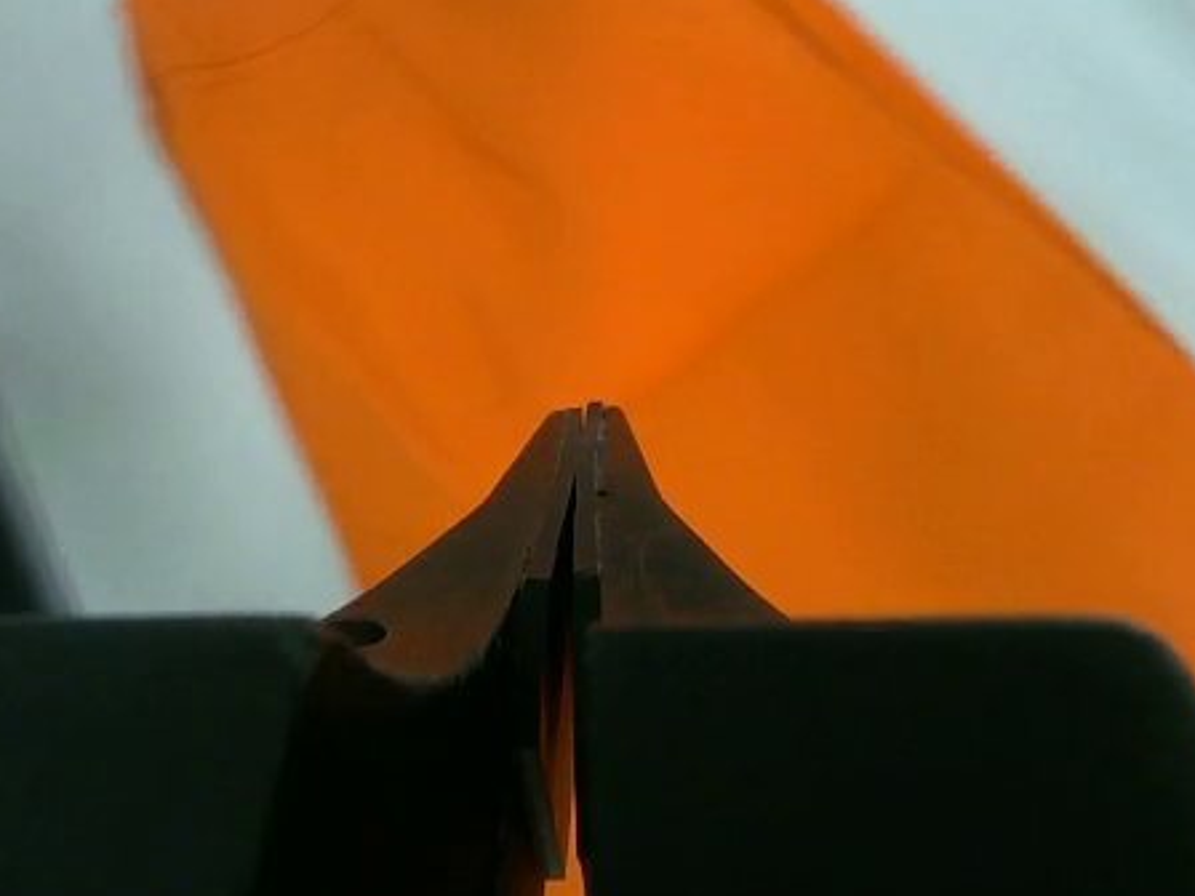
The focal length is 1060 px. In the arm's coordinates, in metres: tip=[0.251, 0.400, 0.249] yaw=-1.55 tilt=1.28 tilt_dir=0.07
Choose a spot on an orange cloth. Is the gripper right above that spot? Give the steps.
Orange cloth: at (540, 145)
Spot straight below the gripper: (731, 609)
Error right in the picture: about -0.064 m
Error up in the picture: about 0.174 m
Picture right, in the arm's axes = (cos(yaw), sin(yaw)) = (cos(-1.55), sin(-1.55)) = (0.021, -1.000)
Picture up, in the arm's axes = (-sin(yaw), cos(yaw)) = (1.000, 0.021)
Move = error right * picture right + error up * picture up = -0.064 * (0.021, -1.000) + 0.174 * (1.000, 0.021) = (0.173, 0.068) m
New position = tip + move = (0.251, 0.400) + (0.173, 0.068) = (0.424, 0.468) m
Distance to move = sqrt(0.173^2 + 0.068^2) = 0.186 m
Lined up (within 0.02 m)? 0.186 >= 0.02, so no
